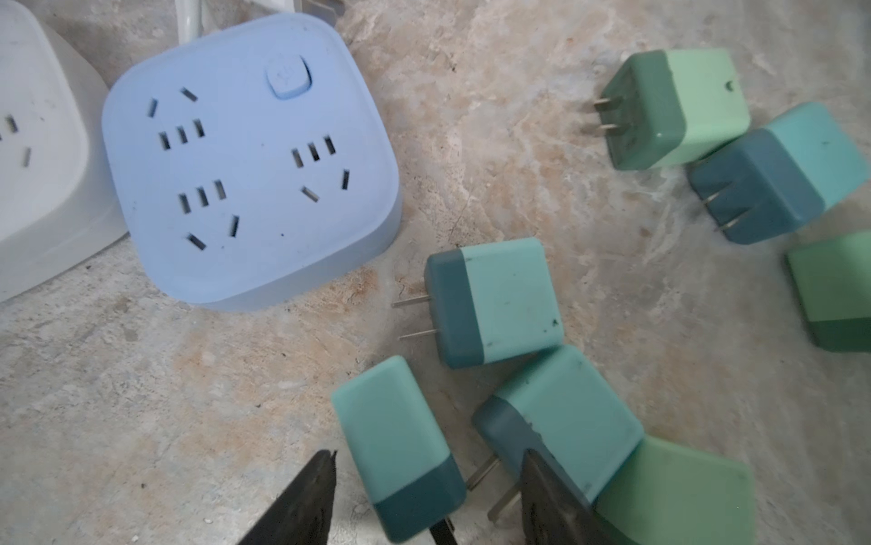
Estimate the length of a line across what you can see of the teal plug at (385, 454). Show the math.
Physical size ≈ 2.6 cm
Endpoints: (357, 468), (439, 429)
Apparent size = √((439 − 357)² + (468 − 429)²) = 91 px
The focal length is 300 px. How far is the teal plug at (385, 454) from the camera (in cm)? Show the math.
Depth = focal length × physical size ÷ apparent size = 300 × 2.6 ÷ 91 = 8.6 cm
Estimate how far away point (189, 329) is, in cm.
13.2
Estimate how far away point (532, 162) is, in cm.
14.9
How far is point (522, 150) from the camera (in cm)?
15.0
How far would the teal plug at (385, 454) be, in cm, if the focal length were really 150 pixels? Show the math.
Depth = focal length × physical size ÷ apparent size = 150 × 2.6 ÷ 91 = 4.3 cm
